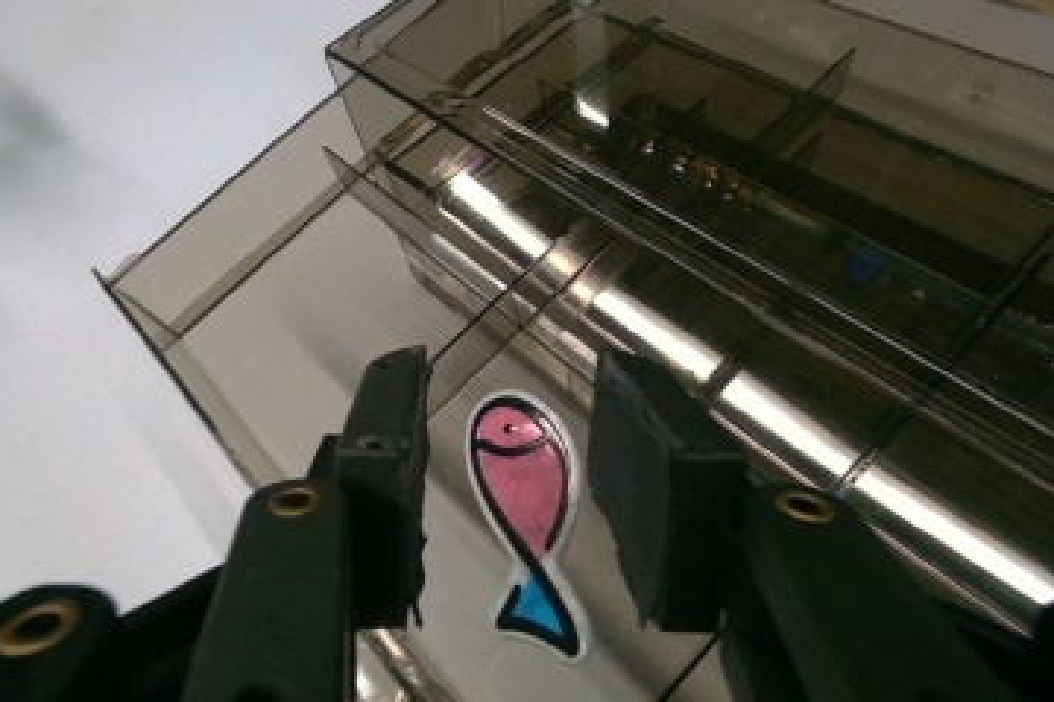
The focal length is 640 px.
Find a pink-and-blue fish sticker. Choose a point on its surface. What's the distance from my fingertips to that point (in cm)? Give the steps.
Where the fingertips would meet: at (497, 400), depth ≈ 11.2 cm
Pink-and-blue fish sticker: at (519, 443), depth ≈ 11.7 cm
Ahead = object depth - fingertip depth = 11.7 - 11.2 = 0.5 cm
Right of the fingertips ≈ 0.5 cm
Down from the fingertips ≈ 0.8 cm
Distance = √(ahead² + right² + down²) = √(0.5² + 0.5² + 0.8²) = 1.1 cm
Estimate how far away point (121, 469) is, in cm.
24.0
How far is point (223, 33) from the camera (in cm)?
37.5
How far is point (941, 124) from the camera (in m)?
0.18
